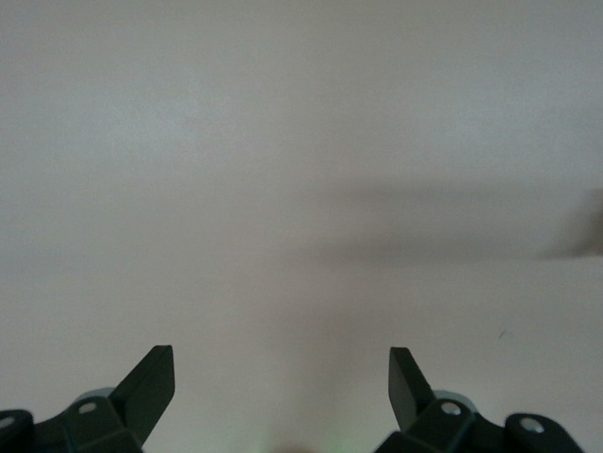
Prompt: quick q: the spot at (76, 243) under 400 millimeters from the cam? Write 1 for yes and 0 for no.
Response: 0

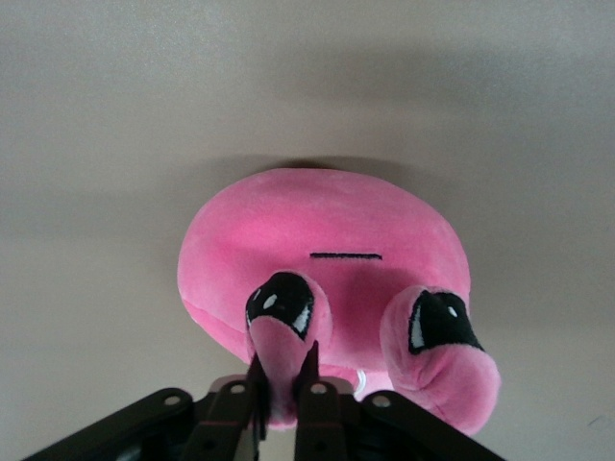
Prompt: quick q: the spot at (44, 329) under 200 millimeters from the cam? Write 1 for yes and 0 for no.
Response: 0

